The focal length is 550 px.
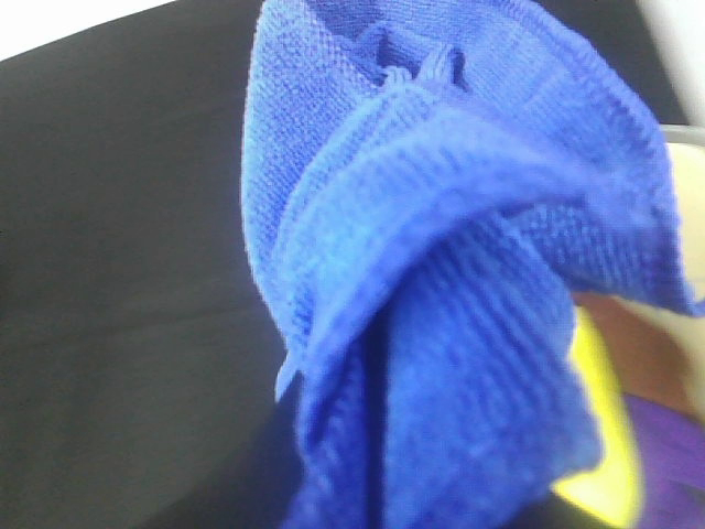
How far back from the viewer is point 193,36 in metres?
0.852

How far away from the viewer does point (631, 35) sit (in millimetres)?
588

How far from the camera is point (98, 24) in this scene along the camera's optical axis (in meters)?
0.886

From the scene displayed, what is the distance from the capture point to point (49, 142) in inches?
32.36

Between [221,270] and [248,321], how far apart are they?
0.078 metres

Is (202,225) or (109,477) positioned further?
(202,225)

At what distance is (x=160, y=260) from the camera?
0.675m

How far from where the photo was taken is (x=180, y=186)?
723 mm

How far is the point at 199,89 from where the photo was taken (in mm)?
794

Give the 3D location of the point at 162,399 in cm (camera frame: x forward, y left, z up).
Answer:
(58.9, 20.2, -16.3)

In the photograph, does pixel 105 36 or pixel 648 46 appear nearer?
pixel 648 46

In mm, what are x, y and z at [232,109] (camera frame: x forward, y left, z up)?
(757, 164, 186)

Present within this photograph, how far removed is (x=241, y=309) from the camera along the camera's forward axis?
0.612 m

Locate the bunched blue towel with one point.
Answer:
(441,276)

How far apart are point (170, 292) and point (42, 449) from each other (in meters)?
0.210

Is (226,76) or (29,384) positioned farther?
(226,76)

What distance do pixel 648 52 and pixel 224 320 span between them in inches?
20.90

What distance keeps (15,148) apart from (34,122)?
4.9 cm
